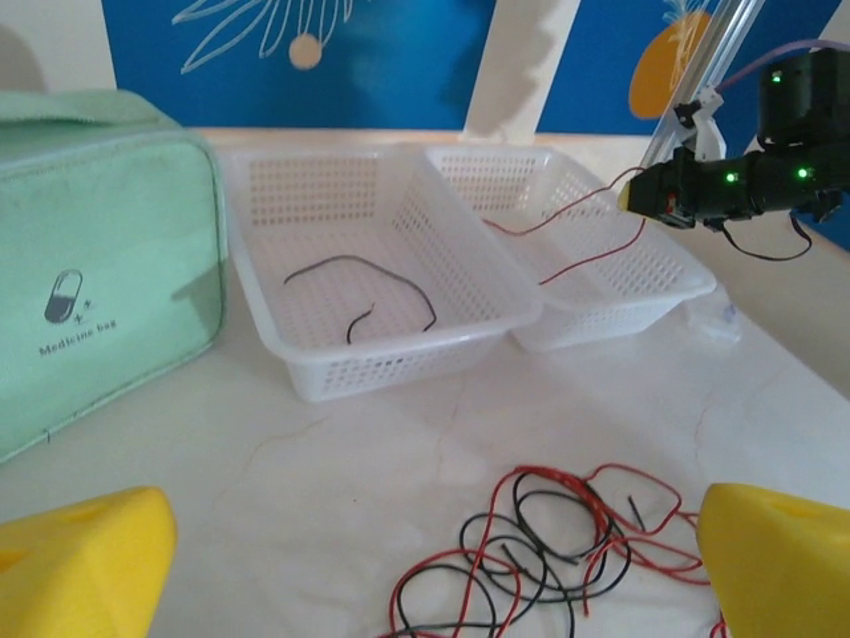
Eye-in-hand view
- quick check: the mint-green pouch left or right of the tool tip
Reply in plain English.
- The answer is left.
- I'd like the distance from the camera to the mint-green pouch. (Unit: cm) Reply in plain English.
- The camera is 36.1 cm from the mint-green pouch.
